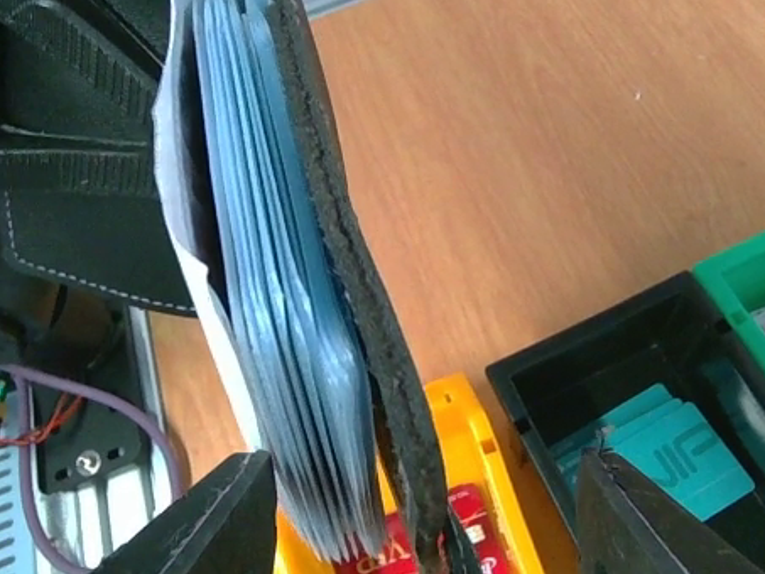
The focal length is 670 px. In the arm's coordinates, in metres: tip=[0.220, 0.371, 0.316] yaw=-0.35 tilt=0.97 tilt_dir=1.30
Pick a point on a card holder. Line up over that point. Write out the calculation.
Card holder: pixel (362, 308)
Spot straight below the gripper: (425, 486)
Gap right in the image ≈ -0.005 m
Gap up in the image ≈ 0.017 m
Image right, in the arm's axes = (cos(yaw), sin(yaw)) = (cos(-0.35), sin(-0.35)) = (0.939, -0.343)
Image up, in the arm's axes = (-sin(yaw), cos(yaw)) = (0.343, 0.939)
Move = gap right × image right + gap up × image up = -0.005 × (0.939, -0.343) + 0.017 × (0.343, 0.939) = (0.001, 0.018) m
Target = tip + move = (0.220, 0.371) + (0.001, 0.018) = (0.221, 0.389) m
Length of the move = √(0.001² + 0.018²) = 0.018 m
Already lined up (within 0.02 m)? 0.018 < 0.02, so yes
